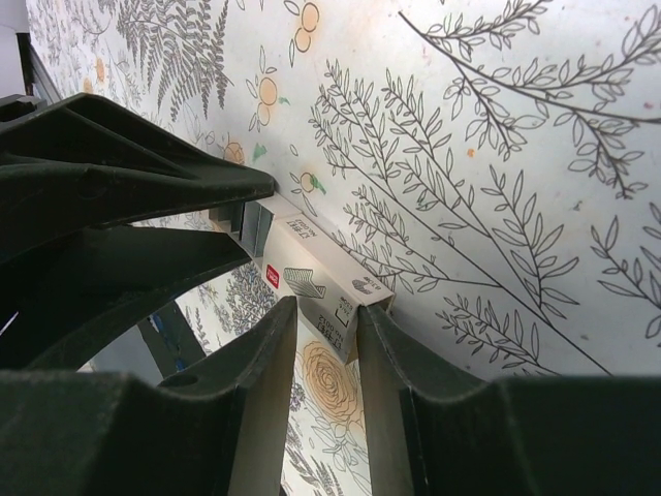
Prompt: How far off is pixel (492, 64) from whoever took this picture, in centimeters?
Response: Close to 9.9 centimeters.

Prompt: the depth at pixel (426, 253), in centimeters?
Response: Roughly 12.7 centimeters.

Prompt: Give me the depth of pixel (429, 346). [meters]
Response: I'd say 0.134 meters.

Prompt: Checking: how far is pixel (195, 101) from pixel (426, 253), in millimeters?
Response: About 161 millimeters, straight-line.

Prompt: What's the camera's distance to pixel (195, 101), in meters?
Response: Pixel (195, 101) sits about 0.219 meters away.

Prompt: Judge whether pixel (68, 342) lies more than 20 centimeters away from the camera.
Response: no

